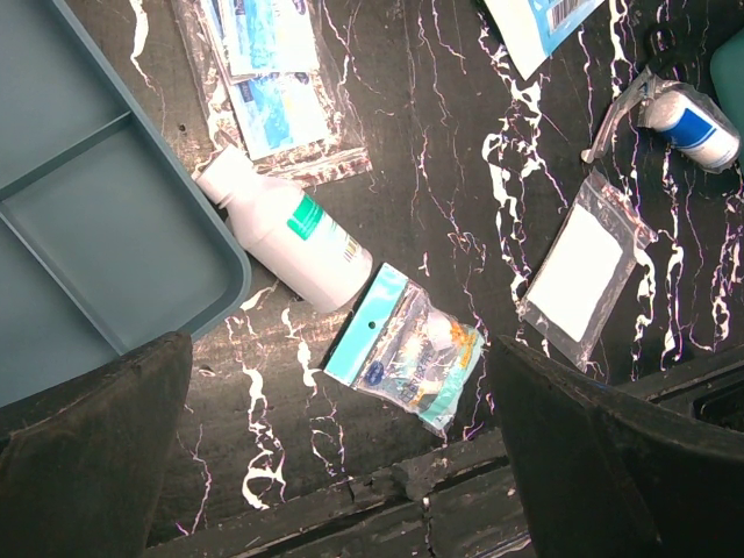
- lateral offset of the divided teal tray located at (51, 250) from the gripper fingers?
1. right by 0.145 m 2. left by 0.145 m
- 2
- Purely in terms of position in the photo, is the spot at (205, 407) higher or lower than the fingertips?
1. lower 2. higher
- 1
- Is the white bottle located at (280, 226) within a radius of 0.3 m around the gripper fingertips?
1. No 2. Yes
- 2
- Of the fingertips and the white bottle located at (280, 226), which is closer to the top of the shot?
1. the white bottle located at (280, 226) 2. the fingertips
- 1
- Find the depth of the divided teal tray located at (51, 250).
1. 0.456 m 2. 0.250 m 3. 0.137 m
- 2
